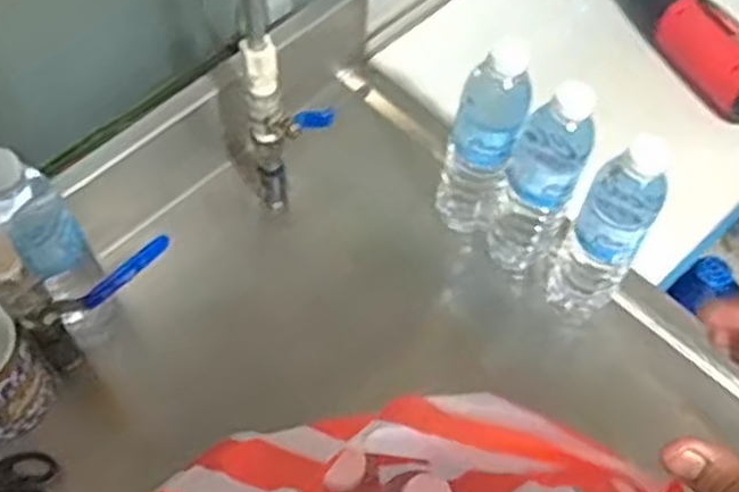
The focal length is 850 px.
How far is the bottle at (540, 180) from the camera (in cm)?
75.7
